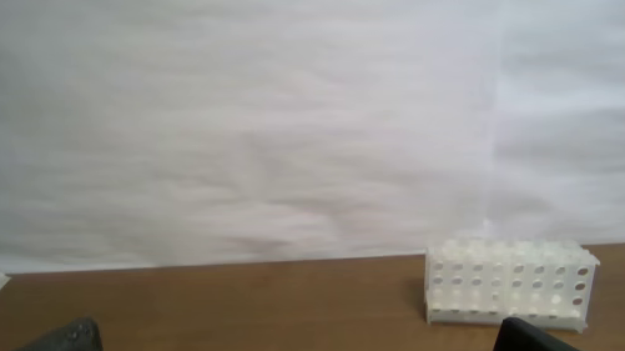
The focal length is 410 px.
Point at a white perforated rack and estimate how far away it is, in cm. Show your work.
Position in the image: (495, 280)
Opposite edges: (426, 277), (590, 287)
Size in the image = √((590 − 426)² + (287 − 277)²) = 164 px
Physical size ≈ 19.1 cm
Distance from the camera = focal length × physical size / size in the image = 410 × 19.1 / 164 = 47.8 cm
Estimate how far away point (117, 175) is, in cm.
66.1
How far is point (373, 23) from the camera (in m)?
0.581
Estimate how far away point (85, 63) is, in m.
0.609
